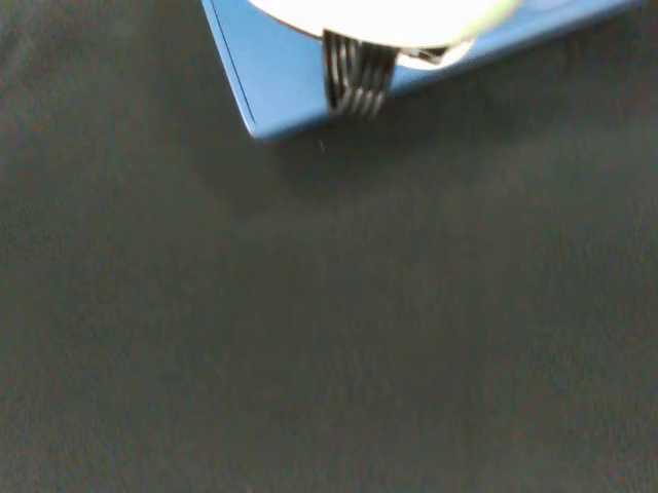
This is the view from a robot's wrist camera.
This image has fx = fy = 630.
Input: I'm trying to tell which is farther from the camera, the spot at pixel (428, 406) or the spot at pixel (172, 142).
Output: The spot at pixel (172, 142).
Input: the camera and the spot at pixel (379, 454) less than 6.3 inches apart? True or false?
Output: False.
Input: Find the real distance, not the image one, between the spot at pixel (379, 454) and the spot at pixel (594, 422). Roughly is fine.
Output: 3 inches.
Input: Which is nearer to us in this shot, the spot at pixel (594, 422) or the spot at pixel (507, 144)?
Output: The spot at pixel (594, 422).
Input: Quick one: depth of the spot at pixel (570, 251)? Roughly is fine.
Output: 9 inches.
